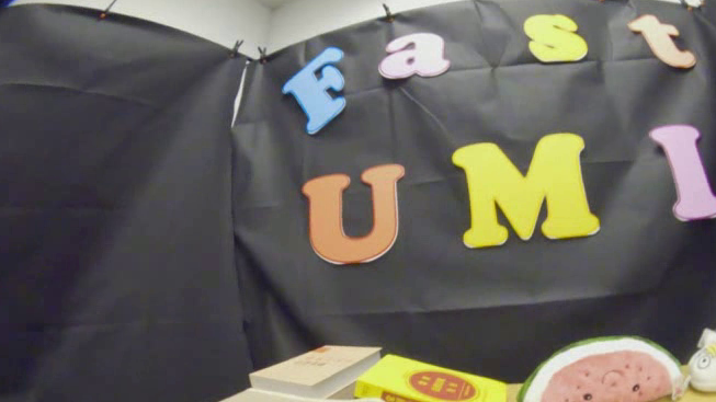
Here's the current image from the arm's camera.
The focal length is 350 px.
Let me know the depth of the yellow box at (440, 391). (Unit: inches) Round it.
around 20 inches
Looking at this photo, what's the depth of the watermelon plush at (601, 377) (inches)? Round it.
around 16 inches
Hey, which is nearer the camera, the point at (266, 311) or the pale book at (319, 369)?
the pale book at (319, 369)
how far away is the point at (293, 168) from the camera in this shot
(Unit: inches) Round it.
around 47 inches
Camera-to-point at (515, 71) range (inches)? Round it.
around 36 inches
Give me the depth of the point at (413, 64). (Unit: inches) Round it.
around 42 inches
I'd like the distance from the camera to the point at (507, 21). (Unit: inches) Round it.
around 38 inches
